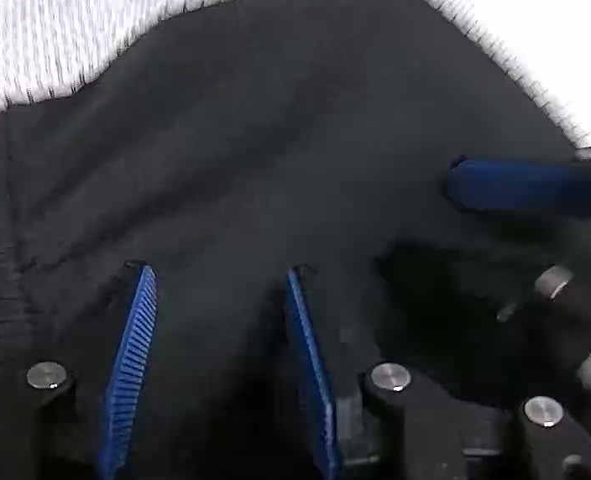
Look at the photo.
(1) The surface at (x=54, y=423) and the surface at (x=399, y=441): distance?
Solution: 2.1 inches
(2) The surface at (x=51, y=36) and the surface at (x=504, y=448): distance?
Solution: 10.9 inches
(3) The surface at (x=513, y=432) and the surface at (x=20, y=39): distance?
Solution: 11.0 inches
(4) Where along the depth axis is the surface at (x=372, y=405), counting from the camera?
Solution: 3.3 inches
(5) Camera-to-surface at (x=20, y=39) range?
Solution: 9.3 inches
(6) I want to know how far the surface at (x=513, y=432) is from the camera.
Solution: 3.1 inches
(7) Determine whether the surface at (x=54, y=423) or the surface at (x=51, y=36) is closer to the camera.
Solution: the surface at (x=54, y=423)
